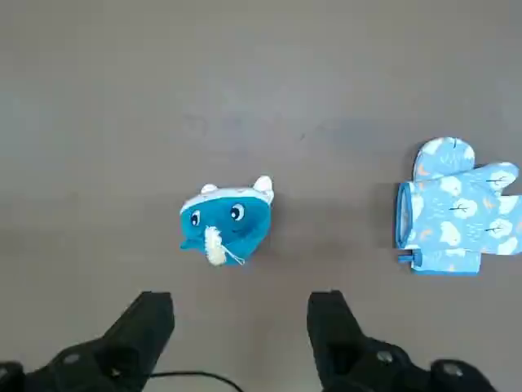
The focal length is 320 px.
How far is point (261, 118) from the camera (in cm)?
59.1
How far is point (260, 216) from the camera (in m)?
0.460
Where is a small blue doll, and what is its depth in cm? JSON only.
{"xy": [225, 220], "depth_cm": 43.6}
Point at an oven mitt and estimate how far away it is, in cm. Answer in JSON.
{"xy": [455, 216], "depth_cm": 56.7}
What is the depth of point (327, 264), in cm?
63.2
